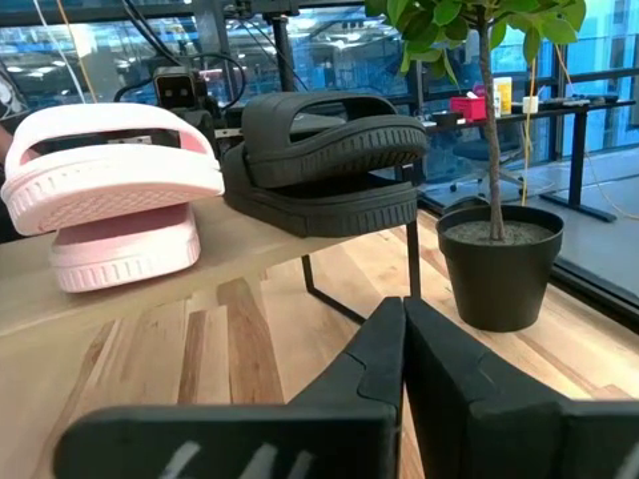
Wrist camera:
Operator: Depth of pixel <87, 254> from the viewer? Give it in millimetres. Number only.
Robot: 230
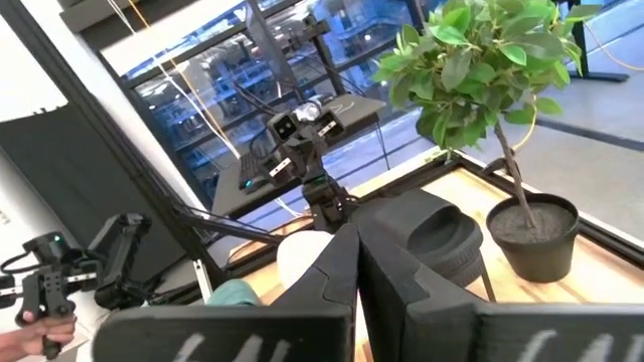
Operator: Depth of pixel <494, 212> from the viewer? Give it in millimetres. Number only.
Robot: 537
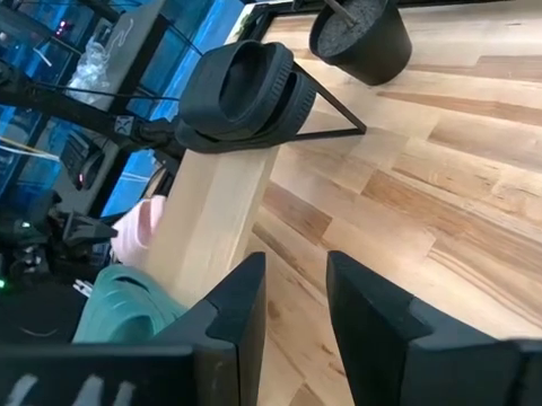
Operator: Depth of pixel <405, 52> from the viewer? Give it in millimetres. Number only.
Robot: 484
